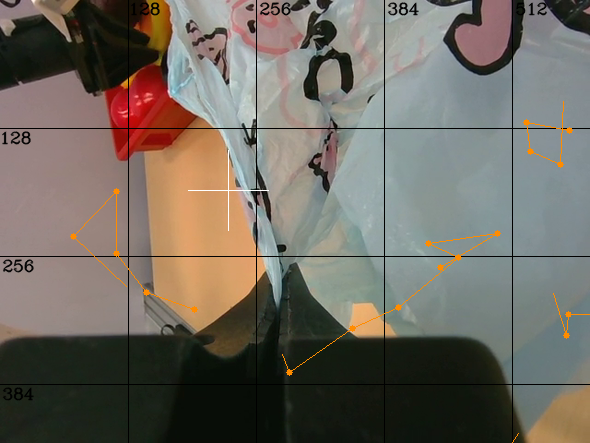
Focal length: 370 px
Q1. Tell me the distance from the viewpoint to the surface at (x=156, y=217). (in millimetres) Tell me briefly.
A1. Estimated at 703 millimetres.

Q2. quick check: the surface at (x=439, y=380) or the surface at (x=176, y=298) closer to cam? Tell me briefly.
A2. Going with the surface at (x=439, y=380).

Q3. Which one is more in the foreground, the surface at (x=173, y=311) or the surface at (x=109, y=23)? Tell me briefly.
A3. The surface at (x=109, y=23) is closer to the camera.

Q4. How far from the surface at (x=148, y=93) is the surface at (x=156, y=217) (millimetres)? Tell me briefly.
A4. It's about 280 millimetres.

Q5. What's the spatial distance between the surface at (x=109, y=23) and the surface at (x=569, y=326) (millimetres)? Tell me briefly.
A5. It comes to 479 millimetres.

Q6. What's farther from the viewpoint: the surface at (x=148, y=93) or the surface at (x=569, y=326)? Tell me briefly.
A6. Probably the surface at (x=148, y=93).

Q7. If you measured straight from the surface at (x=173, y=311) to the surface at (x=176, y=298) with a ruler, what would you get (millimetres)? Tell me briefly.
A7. Just about 36 millimetres.

